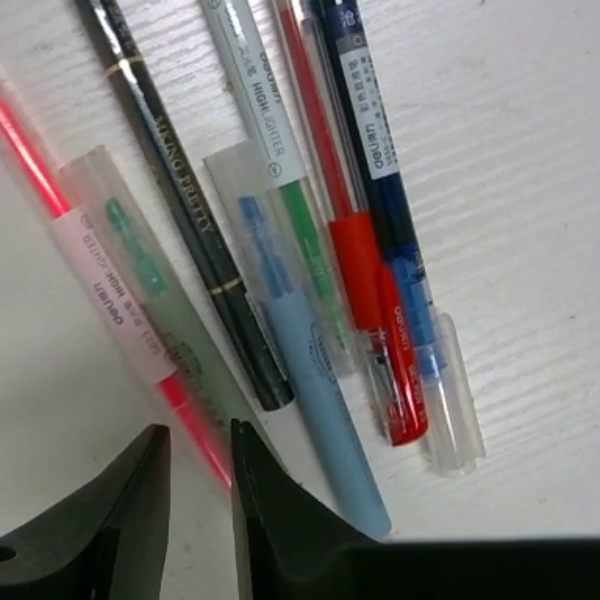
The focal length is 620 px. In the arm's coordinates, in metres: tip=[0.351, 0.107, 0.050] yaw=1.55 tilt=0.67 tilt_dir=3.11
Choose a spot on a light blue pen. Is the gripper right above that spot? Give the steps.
Light blue pen: at (255, 214)
Spot straight below the gripper: (202, 412)
Offset right in the image ≈ 0.014 m
Offset up in the image ≈ 0.051 m
Image right, in the arm's axes = (cos(yaw), sin(yaw)) = (cos(1.55), sin(1.55)) = (0.021, 1.000)
Image up, in the arm's axes = (-sin(yaw), cos(yaw)) = (-1.000, 0.021)
Move = offset right · image right + offset up · image up = 0.014 · (0.021, 1.000) + 0.051 · (-1.000, 0.021) = (-0.051, 0.015) m
New position = tip + move = (0.351, 0.107) + (-0.051, 0.015) = (0.300, 0.122) m
Distance to move = √((-0.051)² + 0.015²) = 0.053 m
Lined up (within 0.02 m)? 0.053 ≥ 0.02, so no
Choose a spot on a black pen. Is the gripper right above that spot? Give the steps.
Black pen: at (102, 16)
Spot straight below the gripper: (202, 412)
Offset right in the image ≈ -0.021 m
Offset up in the image ≈ 0.098 m
Image right, in the arm's axes = (cos(yaw), sin(yaw)) = (cos(1.55), sin(1.55)) = (0.021, 1.000)
Image up, in the arm's axes = (-sin(yaw), cos(yaw)) = (-1.000, 0.021)
Move = offset right · image right + offset up · image up = -0.021 · (0.021, 1.000) + 0.098 · (-1.000, 0.021) = (-0.098, -0.019) m
New position = tip + move = (0.351, 0.107) + (-0.098, -0.019) = (0.253, 0.088) m
Distance to move = √((-0.098)² + (-0.019)²) = 0.100 m
Lined up (within 0.02 m)? 0.100 ≥ 0.02, so no
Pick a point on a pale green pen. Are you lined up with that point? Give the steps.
Pale green pen: at (122, 230)
Spot straight below the gripper: (202, 412)
Offset right in the image ≈ -0.019 m
Offset up in the image ≈ 0.049 m
Image right, in the arm's axes = (cos(yaw), sin(yaw)) = (cos(1.55), sin(1.55)) = (0.021, 1.000)
Image up, in the arm's axes = (-sin(yaw), cos(yaw)) = (-1.000, 0.021)
Move = offset right · image right + offset up · image up = -0.019 · (0.021, 1.000) + 0.049 · (-1.000, 0.021) = (-0.049, -0.018) m
New position = tip + move = (0.351, 0.107) + (-0.049, -0.018) = (0.302, 0.089) m
Distance to move = √((-0.049)² + (-0.018)²) = 0.052 m
Lined up (within 0.02 m)? 0.052 ≥ 0.02, so no
